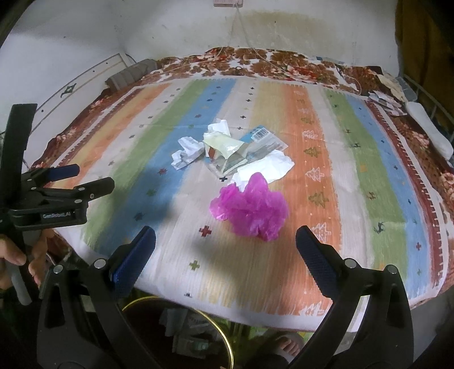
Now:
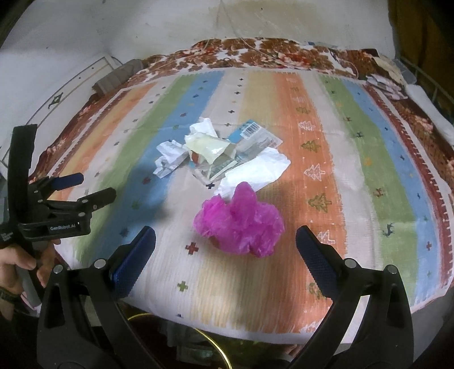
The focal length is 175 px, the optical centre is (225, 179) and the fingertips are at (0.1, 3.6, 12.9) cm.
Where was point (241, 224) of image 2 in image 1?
[254, 206]
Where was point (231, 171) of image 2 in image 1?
[242, 168]
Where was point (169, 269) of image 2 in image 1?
[182, 250]
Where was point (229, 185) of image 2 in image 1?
[241, 180]
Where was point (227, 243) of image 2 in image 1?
[239, 225]
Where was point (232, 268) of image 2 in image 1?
[242, 249]
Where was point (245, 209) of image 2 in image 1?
[258, 194]
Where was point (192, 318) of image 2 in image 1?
[200, 298]
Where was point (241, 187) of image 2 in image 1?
[255, 176]
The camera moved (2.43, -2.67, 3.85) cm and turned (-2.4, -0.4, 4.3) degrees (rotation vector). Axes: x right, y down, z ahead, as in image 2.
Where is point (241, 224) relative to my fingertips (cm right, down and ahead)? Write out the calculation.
In image 1: (254, 206)
Lens distortion: small
Corrected for the turn = (254, 206) rotated by (2.4, 0.4, -4.3) degrees = (257, 196)
Disparity in y = 196 − 224 = -28 px
Pixels from centre = 196 − 179 = 17 px
Depth = (focal length × move down − pixels from centre × move ahead) ÷ disparity = (175 × (-2.67) − 17 × 3.85) ÷ (-28) = (-467.25 − 65.45) ÷ (-28) = -532.7 ÷ (-28) = 19.0 cm
Right of the camera = (x − centre x) × depth ÷ focal length = (241 − 225) × 19.0 ÷ 175 = 1.7 cm
Down from the camera = (y − centre y) × depth ÷ focal length = (224 − 179) × 19.0 ÷ 175 = 4.9 cm
Offset = (right, down, depth) − fingertips = (1.7, 4.9, 19.0) − (0.1, 3.6, 12.9) = (1.6, 1.3, 6.1) cm
If I closed now, would that point be between the fingertips? no
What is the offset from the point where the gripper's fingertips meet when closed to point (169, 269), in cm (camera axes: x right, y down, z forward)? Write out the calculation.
In image 1: (182, 250)
Lens distortion: too large to triangulate
Estimated depth ≈ 22.5 cm
Right of the camera ≈ -8.2 cm
Down from the camera ≈ 13.3 cm
Offset = (right, down, depth) − fingertips = (-8.2, 13.3, 22.5) − (0.1, 3.6, 12.9) = (-8.3, 9.7, 9.6) cm
If I closed now, would that point be between the fingertips? no
